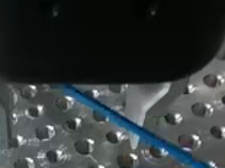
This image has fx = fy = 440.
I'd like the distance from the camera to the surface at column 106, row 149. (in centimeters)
19.5 cm

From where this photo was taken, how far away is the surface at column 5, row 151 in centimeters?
19.2 cm

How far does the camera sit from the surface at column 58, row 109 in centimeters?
21.0 cm

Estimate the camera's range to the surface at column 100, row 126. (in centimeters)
20.4 cm

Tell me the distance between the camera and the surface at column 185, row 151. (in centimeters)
19.5 cm

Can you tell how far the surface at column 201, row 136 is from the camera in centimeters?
20.0 cm

